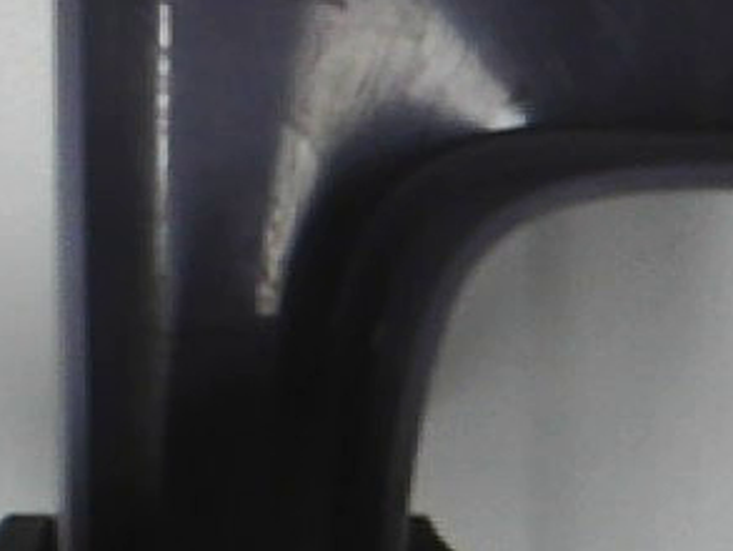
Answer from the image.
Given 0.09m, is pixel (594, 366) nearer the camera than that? No
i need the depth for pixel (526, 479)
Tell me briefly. That's 0.150m.
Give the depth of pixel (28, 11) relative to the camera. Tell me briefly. Roughly 0.136m from the viewpoint.
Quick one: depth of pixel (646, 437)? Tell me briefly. It's roughly 0.148m from the lens.
